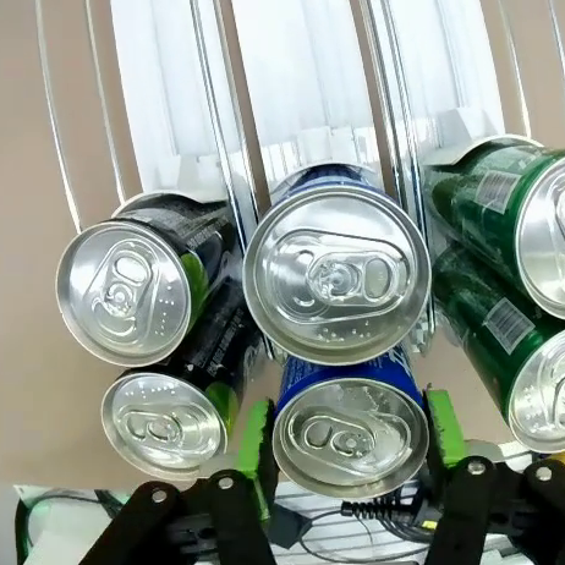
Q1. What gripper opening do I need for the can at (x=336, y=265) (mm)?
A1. 50

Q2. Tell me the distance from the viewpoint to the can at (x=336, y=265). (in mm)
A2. 117

